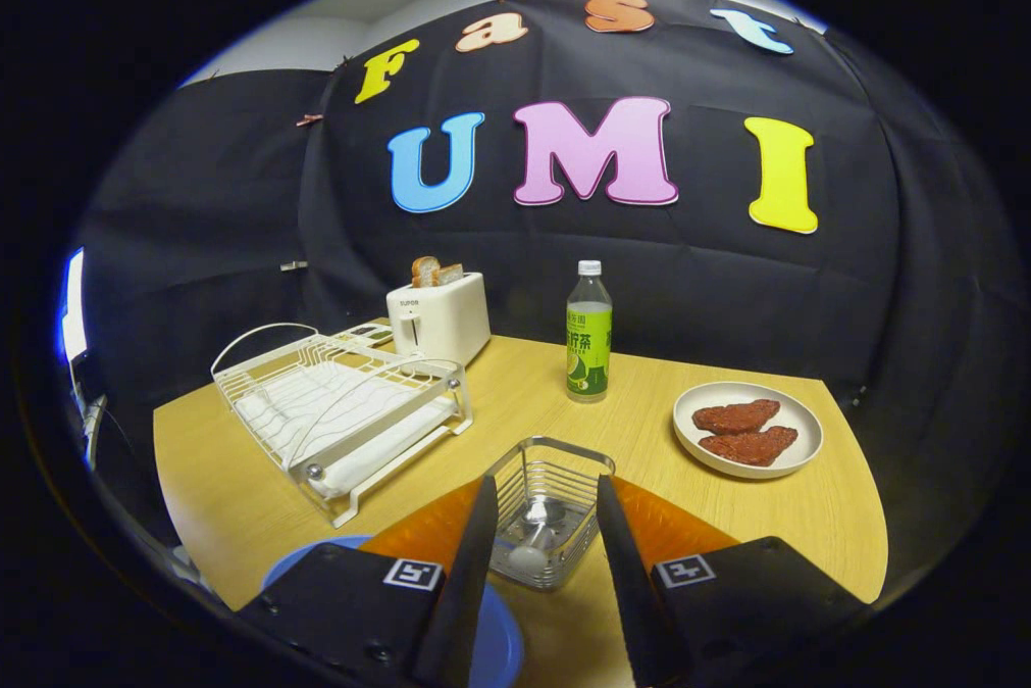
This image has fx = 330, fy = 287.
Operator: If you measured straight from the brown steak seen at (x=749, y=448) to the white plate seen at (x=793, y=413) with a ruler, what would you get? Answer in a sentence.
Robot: It comes to 0.121 meters.
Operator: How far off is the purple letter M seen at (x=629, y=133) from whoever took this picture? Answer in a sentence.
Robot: It's 0.525 meters away.
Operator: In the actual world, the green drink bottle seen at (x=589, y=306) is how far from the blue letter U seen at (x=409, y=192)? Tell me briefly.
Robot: Roughly 0.668 meters.
